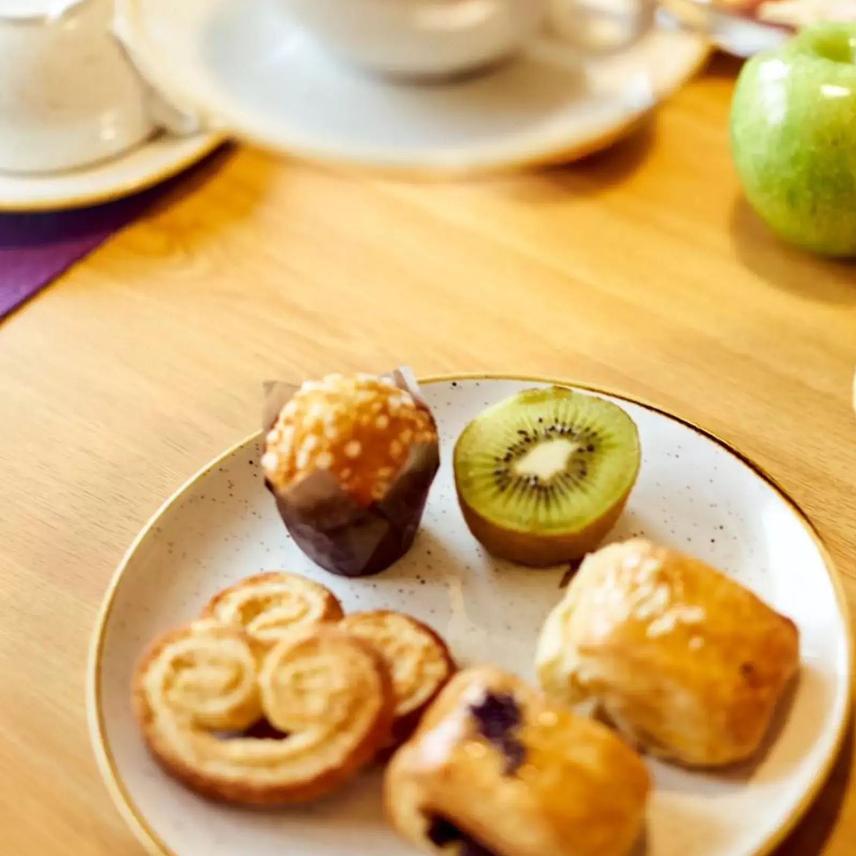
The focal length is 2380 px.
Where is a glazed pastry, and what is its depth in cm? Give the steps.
Location: (516, 781)
Endpoints: (397, 756), (642, 810)
Apparent size = sqrt((642 - 397)^2 + (810 - 756)^2) = 251 px
True size: about 6.8 cm
Distance from the camera = focal length * true size / apparent size = 2380 * 6.8 / 251 = 64.5 cm
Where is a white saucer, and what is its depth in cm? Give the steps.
Location: (474, 621)
Endpoints: (95, 730), (847, 621)
Apparent size = sqrt((847 - 95)^2 + (730 - 621)^2) = 760 px
True size: about 22.5 cm
Distance from the camera = focal length * true size / apparent size = 2380 * 22.5 / 760 = 70.5 cm
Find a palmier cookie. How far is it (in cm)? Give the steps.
Location: (251, 691)
Endpoints: (135, 704), (389, 717)
Apparent size = sqrt((389 - 135)^2 + (717 - 704)^2) = 254 px
True size: about 7.2 cm
Distance from the camera = focal length * true size / apparent size = 2380 * 7.2 / 254 = 67.5 cm
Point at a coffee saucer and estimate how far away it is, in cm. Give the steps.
Location: (349, 106)
Endpoints: (118, 15), (633, 126)
Apparent size = sqrt((633 - 118)^2 + (126 - 15)^2) = 527 px
True size: about 13.9 cm
Distance from the camera = focal length * true size / apparent size = 2380 * 13.9 / 527 = 62.8 cm
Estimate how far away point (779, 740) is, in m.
0.683
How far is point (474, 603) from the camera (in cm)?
73.3
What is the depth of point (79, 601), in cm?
74.3
